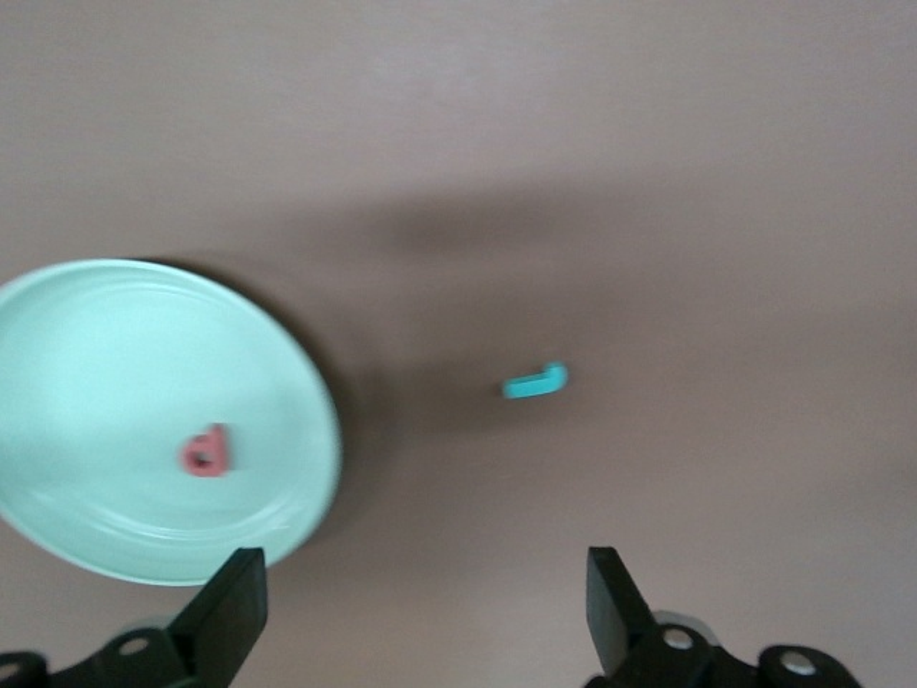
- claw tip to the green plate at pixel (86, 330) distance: 239 millimeters.
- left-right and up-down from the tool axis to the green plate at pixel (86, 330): 189 millimeters left and 61 millimeters up.
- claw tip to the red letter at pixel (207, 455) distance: 211 millimeters.
